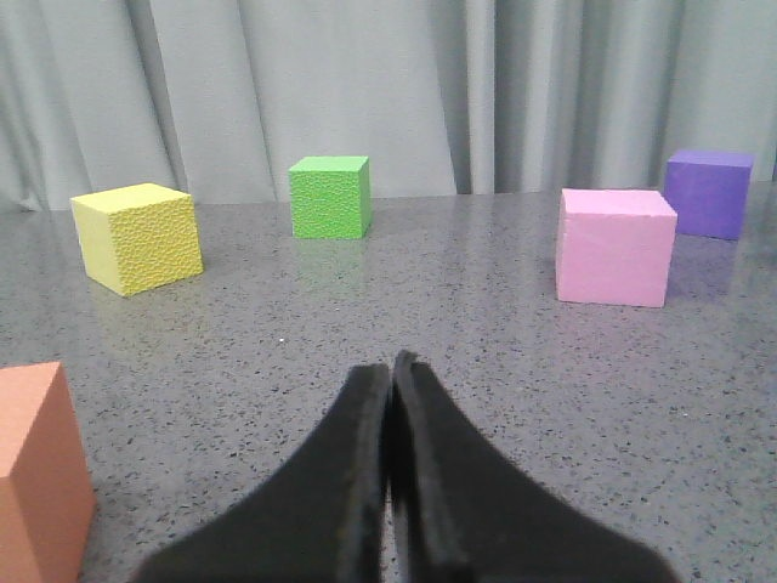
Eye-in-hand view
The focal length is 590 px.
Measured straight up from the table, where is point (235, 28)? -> 17.0 cm.
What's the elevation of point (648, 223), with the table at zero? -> 5.4 cm.
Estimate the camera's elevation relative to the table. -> 16.1 cm.
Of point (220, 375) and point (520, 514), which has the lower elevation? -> Point (220, 375).
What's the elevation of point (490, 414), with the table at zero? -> 0.0 cm.
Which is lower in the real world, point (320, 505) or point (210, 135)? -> Point (210, 135).
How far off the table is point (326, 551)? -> 11.4 cm.
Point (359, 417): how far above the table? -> 10.5 cm.
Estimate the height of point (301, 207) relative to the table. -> 2.7 cm.
